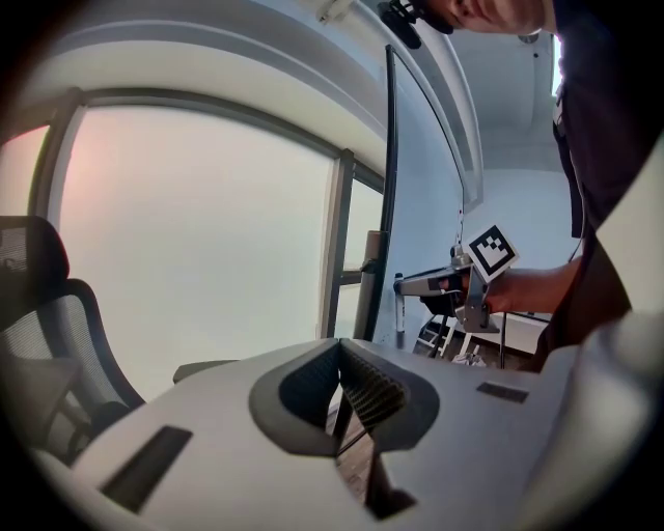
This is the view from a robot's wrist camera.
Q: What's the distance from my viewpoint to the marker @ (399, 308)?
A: 264mm.
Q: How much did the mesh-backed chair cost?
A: The photo can't show what the chair cost, so I can't tell.
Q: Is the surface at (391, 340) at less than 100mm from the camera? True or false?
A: False.
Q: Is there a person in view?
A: Yes, on the right.
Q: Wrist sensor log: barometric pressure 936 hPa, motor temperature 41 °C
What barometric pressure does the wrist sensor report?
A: 936 hPa
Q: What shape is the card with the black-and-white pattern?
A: Square
